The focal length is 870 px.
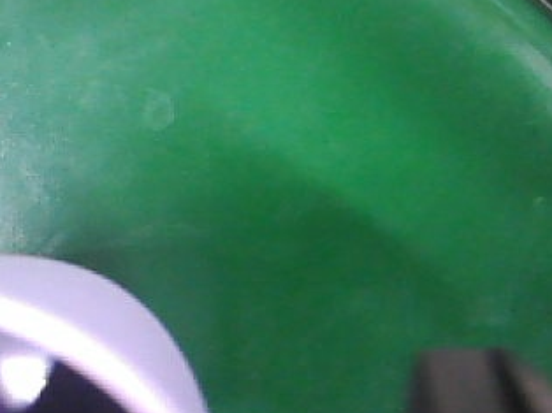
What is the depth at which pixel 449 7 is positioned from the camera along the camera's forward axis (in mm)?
199

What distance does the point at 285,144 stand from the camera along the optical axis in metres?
0.195

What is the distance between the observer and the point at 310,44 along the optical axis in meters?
0.194

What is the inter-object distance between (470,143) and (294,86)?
0.140 feet

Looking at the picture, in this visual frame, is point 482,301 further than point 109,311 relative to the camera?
Yes

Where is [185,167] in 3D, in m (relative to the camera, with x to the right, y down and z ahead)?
(-0.020, -0.009, 0.194)

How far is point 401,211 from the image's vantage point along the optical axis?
19.8 cm

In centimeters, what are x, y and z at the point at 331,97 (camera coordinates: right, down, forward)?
(1.2, -2.5, 19.5)

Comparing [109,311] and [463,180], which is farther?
[463,180]

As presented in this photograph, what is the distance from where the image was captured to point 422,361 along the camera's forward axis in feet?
0.347

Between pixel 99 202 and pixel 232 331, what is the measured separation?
0.042 m

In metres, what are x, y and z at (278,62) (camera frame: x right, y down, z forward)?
(0.000, -0.032, 0.194)

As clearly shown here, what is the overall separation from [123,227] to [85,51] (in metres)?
0.040

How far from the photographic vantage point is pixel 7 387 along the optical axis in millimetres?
186

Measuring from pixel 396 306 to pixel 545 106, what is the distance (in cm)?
5.8

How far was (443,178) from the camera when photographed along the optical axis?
0.199 meters

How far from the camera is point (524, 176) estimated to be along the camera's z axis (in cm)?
20.1

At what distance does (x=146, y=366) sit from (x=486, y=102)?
12.8 centimetres

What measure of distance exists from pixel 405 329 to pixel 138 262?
0.063 m

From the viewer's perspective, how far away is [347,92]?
0.195 m
